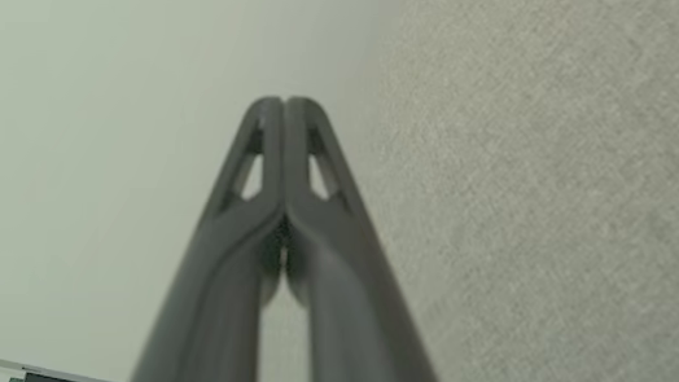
**Need to know if pixel column 125, row 356 is further from the camera than pixel column 298, row 73. Write 1 for yes and 0 for no.**
1

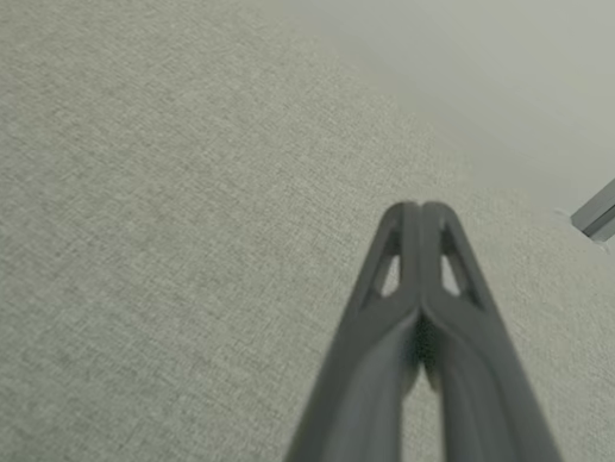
**Need to know if pixel column 177, row 256 is further from the camera than pixel column 30, row 360. Write 1 for yes and 0 for no.**
1

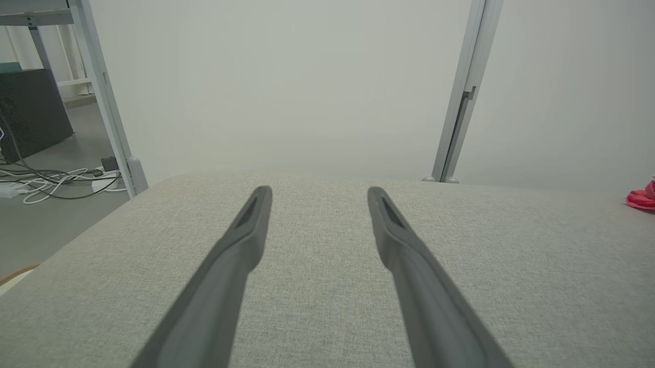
**Need to know if pixel column 220, row 88 is further from the camera than pixel column 50, row 133. Write 1 for yes and 0 for no.**
0

